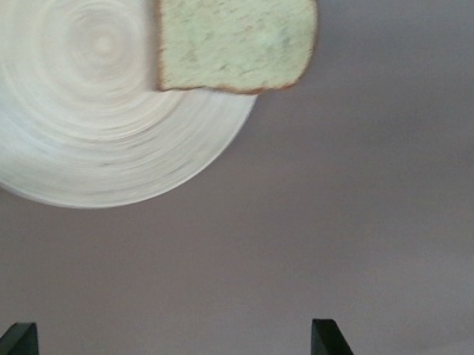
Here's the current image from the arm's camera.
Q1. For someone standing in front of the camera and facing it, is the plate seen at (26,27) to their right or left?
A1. Right

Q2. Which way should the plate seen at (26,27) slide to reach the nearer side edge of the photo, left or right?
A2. Left

